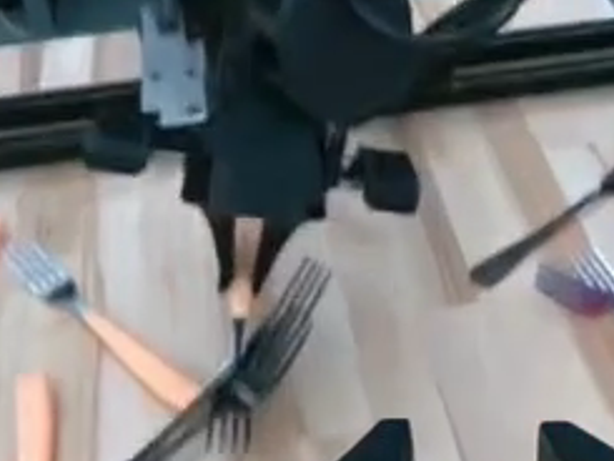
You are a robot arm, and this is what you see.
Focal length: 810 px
viewer distance to the surface at (545, 231)	56 cm
real distance the surface at (469, 189) to the surface at (522, 63)	16 cm
the surface at (522, 63) distance from lens	70 cm
depth to the surface at (312, 294)	54 cm
distance camera to the surface at (469, 189)	60 cm
